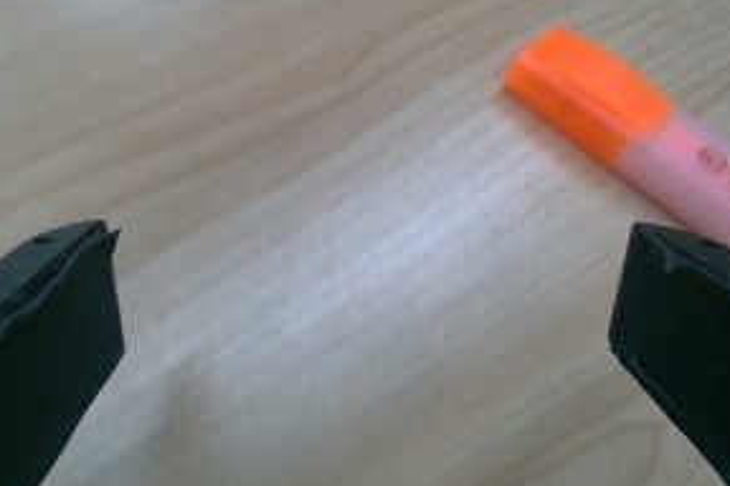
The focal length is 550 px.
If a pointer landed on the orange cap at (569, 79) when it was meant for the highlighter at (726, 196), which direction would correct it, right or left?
right
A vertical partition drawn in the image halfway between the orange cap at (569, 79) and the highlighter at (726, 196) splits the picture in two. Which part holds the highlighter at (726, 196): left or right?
right
